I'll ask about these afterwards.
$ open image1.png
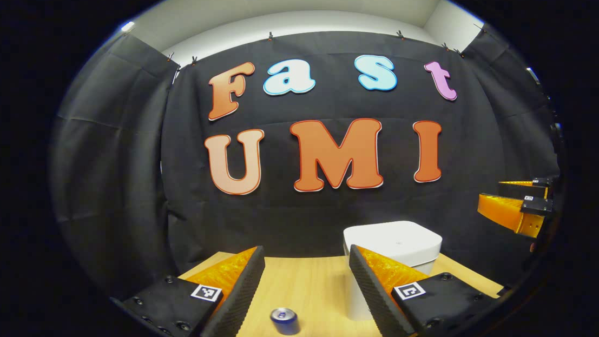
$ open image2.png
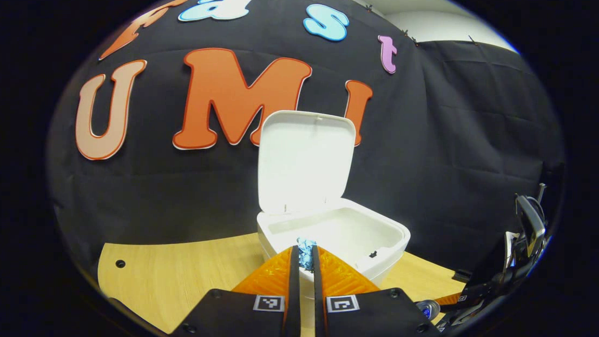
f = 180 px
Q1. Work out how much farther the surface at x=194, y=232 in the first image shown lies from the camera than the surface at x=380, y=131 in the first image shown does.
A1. 0.105 m

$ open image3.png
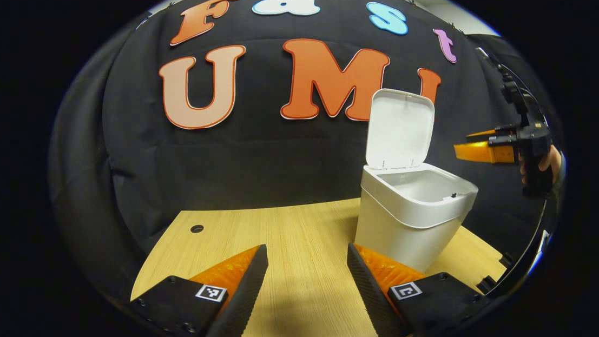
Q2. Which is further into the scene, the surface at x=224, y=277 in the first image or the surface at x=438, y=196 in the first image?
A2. The surface at x=438, y=196 in the first image

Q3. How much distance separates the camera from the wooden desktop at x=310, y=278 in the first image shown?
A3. 0.528 m

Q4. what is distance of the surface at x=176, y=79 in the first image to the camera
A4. 0.753 m

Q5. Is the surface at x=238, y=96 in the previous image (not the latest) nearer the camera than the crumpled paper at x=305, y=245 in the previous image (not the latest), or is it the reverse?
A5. The crumpled paper at x=305, y=245 in the previous image (not the latest)

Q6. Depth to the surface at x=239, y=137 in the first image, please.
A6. 0.737 m

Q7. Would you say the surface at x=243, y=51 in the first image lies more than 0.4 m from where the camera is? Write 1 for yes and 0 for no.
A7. 1

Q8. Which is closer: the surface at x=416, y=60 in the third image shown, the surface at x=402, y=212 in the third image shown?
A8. The surface at x=402, y=212 in the third image shown

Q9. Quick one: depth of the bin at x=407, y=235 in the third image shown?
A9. 0.213 m

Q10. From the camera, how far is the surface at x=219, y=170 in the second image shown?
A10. 0.461 m

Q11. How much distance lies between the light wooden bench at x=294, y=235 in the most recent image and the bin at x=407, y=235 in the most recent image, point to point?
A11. 0.394 m

